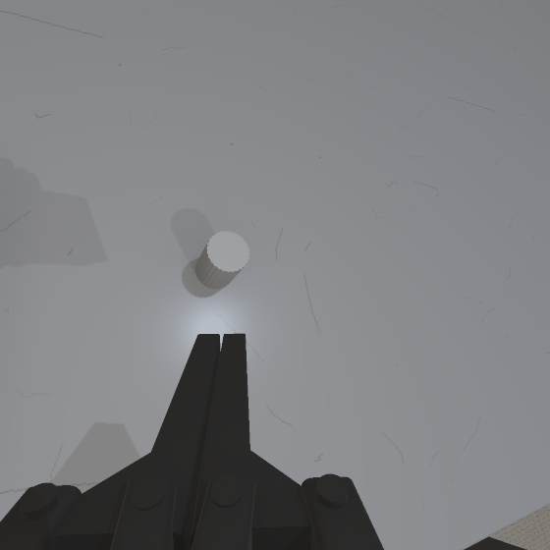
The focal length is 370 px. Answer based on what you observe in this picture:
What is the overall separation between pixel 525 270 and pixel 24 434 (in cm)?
37.3

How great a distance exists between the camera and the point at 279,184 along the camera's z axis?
0.251 metres

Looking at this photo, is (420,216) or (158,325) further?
(420,216)

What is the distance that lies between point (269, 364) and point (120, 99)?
0.598 ft

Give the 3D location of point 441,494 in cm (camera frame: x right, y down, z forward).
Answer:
(10.0, 13.2, 22.3)

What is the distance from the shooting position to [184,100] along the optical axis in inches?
9.58

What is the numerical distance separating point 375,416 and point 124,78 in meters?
0.259

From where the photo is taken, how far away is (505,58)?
0.441 m

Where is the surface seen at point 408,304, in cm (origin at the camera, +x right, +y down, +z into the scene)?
(9.3, 2.1, 26.0)

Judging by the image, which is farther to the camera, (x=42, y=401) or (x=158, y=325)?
(x=158, y=325)

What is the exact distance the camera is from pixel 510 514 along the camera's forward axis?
0.777ft

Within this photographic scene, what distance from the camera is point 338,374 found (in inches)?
8.74

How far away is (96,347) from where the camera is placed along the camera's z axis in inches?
6.99

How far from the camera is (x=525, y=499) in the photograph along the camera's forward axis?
0.805ft

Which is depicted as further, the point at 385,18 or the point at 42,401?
the point at 385,18

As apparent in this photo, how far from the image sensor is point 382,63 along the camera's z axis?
0.342 m

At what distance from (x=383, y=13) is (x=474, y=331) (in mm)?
320
